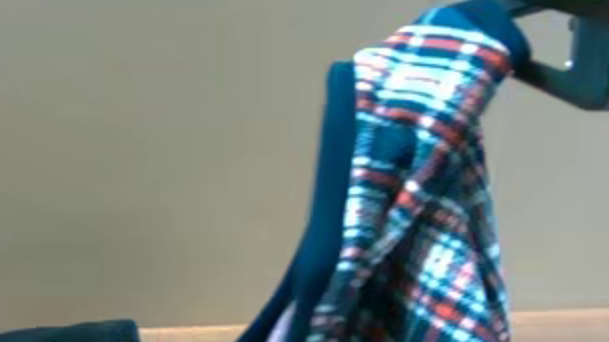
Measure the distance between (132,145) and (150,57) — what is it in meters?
0.087

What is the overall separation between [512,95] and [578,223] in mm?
164

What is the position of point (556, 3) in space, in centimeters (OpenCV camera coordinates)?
(7.7, -5.2, 21.5)

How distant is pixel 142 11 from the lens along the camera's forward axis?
0.584 meters

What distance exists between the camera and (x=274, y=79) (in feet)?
2.035

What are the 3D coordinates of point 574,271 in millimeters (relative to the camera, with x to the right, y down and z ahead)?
(287, 109, 729)

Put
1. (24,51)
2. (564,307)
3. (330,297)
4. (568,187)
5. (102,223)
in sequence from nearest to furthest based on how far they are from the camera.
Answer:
(330,297), (24,51), (102,223), (568,187), (564,307)

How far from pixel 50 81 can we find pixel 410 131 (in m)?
0.424

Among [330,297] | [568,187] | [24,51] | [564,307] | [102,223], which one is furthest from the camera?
[564,307]

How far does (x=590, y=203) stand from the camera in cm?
70.2

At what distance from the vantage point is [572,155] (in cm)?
68.0

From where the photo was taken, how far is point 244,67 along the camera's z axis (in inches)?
24.14

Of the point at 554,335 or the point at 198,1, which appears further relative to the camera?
the point at 554,335

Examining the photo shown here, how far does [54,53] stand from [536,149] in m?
0.475

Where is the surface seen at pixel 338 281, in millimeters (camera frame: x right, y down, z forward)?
(13, 46, 269)

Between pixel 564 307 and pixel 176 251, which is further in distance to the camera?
pixel 564 307

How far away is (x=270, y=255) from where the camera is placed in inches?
26.72

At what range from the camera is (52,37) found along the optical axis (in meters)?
0.581

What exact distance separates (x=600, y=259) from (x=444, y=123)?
52.4 cm

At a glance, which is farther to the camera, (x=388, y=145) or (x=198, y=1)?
(x=198, y=1)

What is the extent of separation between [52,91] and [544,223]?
514 mm

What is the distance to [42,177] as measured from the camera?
2.036 feet

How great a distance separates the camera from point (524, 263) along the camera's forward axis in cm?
71.7
